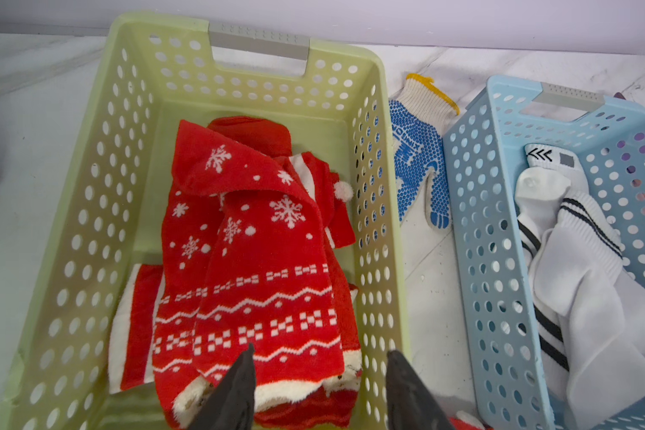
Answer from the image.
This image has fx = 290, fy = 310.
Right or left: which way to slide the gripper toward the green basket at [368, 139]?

right

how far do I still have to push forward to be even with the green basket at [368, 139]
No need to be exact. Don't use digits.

nineteen centimetres

